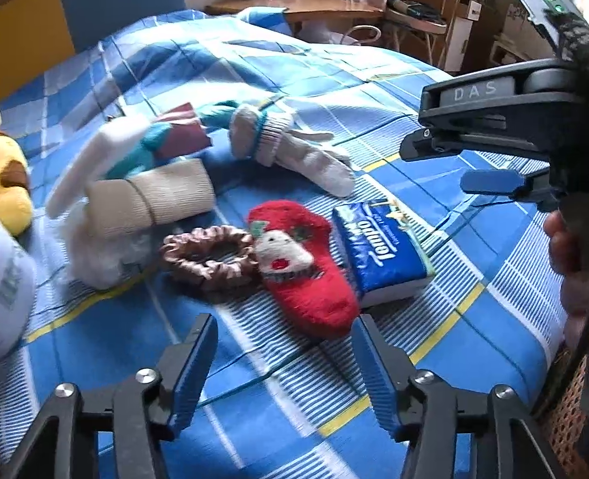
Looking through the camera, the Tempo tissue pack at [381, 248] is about 18.2 cm away.
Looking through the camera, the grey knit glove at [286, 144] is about 24.8 cm away.
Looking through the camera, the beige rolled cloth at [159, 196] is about 19.2 cm away.
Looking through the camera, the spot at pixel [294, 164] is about 25.2 cm away.
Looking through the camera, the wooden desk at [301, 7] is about 75.4 cm away.
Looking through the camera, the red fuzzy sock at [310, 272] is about 17.3 cm away.
